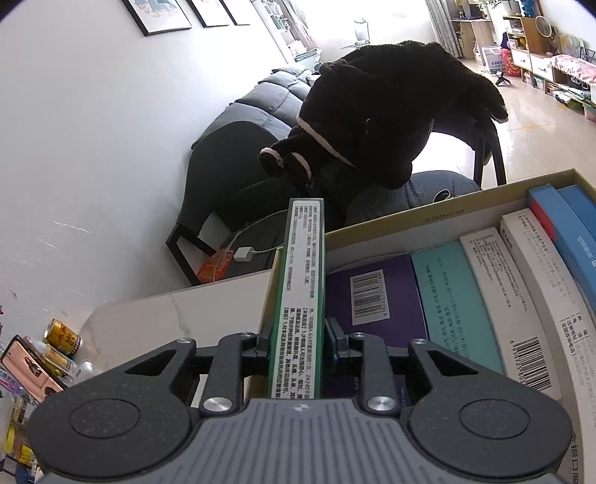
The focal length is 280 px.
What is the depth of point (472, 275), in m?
0.156
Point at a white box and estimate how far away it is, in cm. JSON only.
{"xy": [499, 294], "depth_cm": 13.5}
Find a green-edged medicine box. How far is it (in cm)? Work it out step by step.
Location: (299, 298)
Opposite edges: (277, 297), (324, 299)
Size in the image = sqrt((324 - 277)**2 + (299 - 297)**2) = 47 px
Actual size ~ 1.9 cm
Depth = focal length * actual size / size in the image = 280 * 1.9 / 47 = 11.3 cm
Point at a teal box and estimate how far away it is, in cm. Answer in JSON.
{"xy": [451, 294], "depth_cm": 15.6}
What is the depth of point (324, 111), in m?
0.680
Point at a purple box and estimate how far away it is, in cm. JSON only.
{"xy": [372, 294], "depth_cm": 17.9}
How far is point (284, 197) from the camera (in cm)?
103.8
